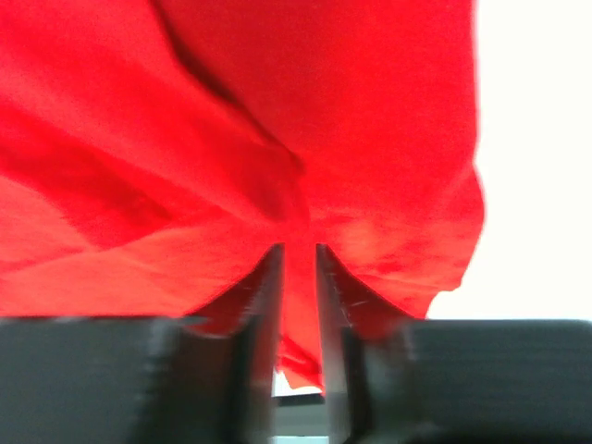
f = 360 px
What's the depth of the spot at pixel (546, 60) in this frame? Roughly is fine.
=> Approx. 121 mm.
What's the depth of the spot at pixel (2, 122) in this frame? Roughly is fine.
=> Approx. 167 mm.
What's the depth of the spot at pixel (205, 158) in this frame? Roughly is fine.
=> Approx. 169 mm.
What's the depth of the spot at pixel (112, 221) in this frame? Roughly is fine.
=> Approx. 205 mm.
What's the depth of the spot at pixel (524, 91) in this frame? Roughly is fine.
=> Approx. 129 mm.
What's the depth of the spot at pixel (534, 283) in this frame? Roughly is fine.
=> Approx. 204 mm.
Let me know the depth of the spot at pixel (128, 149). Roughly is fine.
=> Approx. 166 mm.
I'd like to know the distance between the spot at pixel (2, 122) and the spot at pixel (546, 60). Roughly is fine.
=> Approx. 227 mm.
